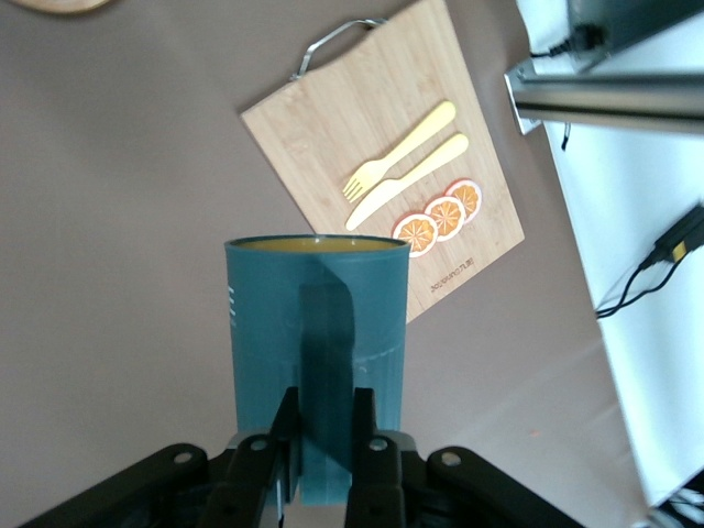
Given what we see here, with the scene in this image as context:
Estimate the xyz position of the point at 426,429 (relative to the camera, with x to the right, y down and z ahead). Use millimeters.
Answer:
(115, 261, 690)

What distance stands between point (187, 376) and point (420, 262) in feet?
1.037

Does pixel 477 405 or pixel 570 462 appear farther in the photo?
pixel 570 462

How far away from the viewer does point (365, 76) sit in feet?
1.425

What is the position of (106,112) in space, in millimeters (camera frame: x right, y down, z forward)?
(-224, -140, 380)

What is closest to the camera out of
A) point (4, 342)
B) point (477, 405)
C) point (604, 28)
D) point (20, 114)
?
point (20, 114)

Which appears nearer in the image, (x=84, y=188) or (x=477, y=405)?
(x=84, y=188)

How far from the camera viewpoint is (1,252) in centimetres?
39.2

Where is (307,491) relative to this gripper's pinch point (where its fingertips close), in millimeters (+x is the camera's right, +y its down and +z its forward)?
(-6, 11, -24)

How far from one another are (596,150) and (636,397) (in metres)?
0.580

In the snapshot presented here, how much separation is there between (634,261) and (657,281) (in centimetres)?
8.7

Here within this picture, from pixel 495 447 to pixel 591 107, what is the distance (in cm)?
60.5

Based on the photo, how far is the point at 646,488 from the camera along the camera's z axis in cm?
107.0

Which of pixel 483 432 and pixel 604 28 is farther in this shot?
pixel 483 432

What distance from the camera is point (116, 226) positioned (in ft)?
1.371

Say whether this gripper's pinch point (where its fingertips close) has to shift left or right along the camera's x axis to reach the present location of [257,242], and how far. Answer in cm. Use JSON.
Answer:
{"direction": "left", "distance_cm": 2.8}

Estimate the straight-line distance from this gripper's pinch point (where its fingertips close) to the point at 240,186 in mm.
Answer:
336

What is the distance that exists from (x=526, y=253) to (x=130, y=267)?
51.8 centimetres

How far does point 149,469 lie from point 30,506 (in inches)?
21.89

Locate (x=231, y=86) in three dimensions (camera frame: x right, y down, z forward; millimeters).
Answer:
(-119, -175, 408)

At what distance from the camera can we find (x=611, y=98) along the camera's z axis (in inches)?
15.43

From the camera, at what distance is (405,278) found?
0.165m

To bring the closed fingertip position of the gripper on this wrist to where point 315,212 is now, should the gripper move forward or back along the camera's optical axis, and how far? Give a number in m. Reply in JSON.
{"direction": "forward", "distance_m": 0.307}

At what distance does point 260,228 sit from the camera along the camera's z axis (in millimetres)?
470

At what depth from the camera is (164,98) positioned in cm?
39.2

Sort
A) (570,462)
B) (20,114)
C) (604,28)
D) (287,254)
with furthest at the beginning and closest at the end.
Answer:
(570,462), (604,28), (20,114), (287,254)

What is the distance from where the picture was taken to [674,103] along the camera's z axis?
1.125ft
